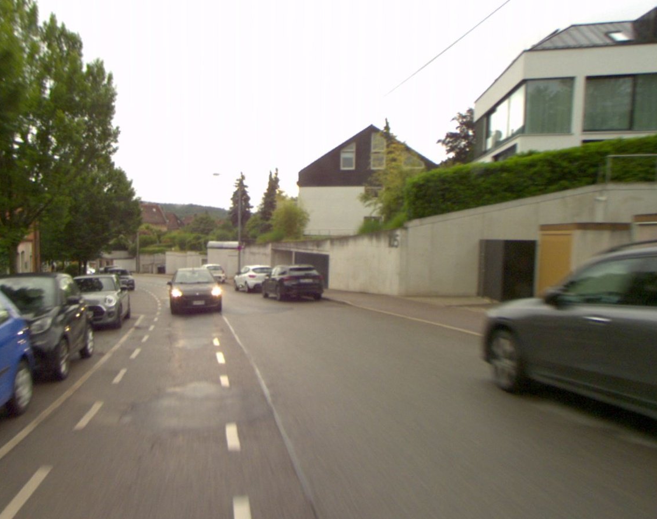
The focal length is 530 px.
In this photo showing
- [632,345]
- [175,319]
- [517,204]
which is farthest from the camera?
[517,204]

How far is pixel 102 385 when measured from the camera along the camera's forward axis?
7189 mm

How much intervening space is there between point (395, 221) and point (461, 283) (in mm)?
4085

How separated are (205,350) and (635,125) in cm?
2495

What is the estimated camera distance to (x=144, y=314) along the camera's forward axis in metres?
17.5

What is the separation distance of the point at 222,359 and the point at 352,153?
130 ft

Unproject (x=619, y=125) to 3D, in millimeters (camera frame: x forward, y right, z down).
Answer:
(27827, 12846, -6098)

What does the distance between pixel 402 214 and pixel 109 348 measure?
1576 cm

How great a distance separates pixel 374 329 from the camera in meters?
13.3

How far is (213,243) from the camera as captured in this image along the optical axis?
5308 centimetres

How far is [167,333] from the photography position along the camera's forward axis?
1251 centimetres

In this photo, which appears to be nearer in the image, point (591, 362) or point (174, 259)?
point (591, 362)

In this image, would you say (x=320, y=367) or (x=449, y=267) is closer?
(x=320, y=367)

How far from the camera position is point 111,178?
3448 centimetres

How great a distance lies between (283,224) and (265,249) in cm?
290

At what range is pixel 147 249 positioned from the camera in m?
71.8

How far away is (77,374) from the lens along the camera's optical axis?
25.7 ft

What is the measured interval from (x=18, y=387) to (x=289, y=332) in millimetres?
8002

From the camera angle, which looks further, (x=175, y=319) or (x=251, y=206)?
(x=251, y=206)

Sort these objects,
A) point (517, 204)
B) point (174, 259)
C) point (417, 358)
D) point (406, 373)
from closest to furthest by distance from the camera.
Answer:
1. point (406, 373)
2. point (417, 358)
3. point (517, 204)
4. point (174, 259)

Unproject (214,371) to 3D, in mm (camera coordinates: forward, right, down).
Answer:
(8207, -1862, 1778)

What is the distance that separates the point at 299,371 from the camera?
8253mm

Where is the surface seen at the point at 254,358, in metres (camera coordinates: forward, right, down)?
(9.29, -1.39, 1.76)
